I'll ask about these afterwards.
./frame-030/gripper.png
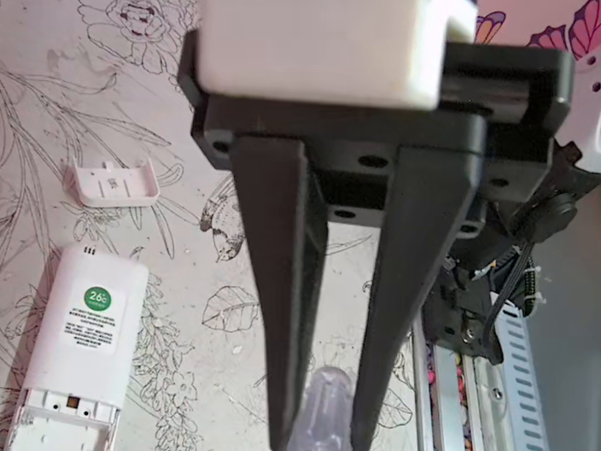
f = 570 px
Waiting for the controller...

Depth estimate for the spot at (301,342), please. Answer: Its depth is about 149 mm.
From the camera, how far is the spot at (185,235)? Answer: I'd say 416 mm.
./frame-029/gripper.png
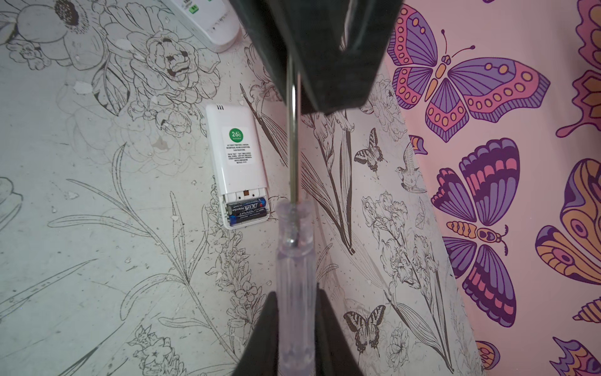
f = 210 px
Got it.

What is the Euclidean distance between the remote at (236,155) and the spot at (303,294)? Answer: The distance is about 178 mm.
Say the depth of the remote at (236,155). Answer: Estimated at 231 mm.
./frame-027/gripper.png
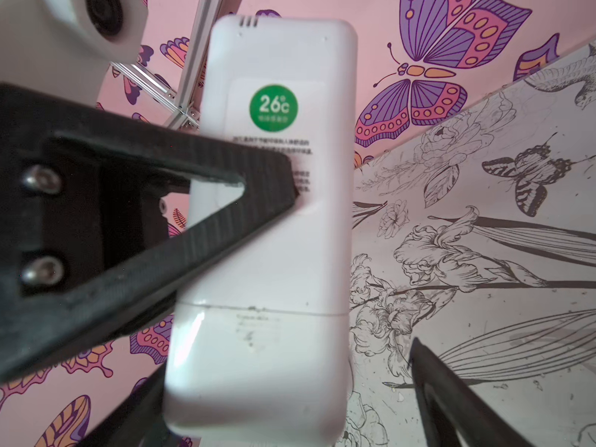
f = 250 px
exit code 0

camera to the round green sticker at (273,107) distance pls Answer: Looks like 78 mm.
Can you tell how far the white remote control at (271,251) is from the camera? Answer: I'd estimate 70 mm.
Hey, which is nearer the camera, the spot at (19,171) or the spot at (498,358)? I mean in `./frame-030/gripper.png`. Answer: It's the spot at (19,171).
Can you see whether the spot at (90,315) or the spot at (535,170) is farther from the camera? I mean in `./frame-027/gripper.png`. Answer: The spot at (535,170) is the more distant one.
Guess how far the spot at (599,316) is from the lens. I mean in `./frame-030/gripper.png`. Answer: 594 mm or so.
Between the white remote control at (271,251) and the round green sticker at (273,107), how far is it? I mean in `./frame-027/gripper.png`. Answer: Roughly 42 mm in a straight line.
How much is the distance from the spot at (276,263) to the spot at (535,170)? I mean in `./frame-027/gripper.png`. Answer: Around 315 mm.
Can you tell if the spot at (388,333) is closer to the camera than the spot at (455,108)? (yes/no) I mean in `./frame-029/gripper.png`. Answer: Yes
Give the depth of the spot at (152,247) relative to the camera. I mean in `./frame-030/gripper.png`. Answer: Somewhere near 397 mm.
